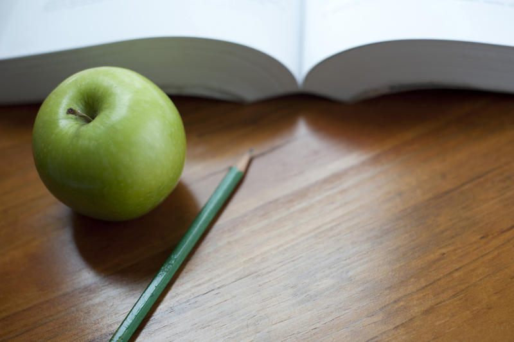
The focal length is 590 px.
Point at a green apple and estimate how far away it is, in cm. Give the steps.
Location: (109, 144)
Opposite edges: (53, 91), (166, 197)
Apparent size = √((166 - 53)² + (197 - 91)²) = 155 px
True size ≈ 7.5 cm
Distance from the camera = focal length × true size / apparent size = 590 × 7.5 / 155 = 28.5 cm
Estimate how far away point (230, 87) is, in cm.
37.5
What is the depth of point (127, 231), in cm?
31.7
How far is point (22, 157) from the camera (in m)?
0.356
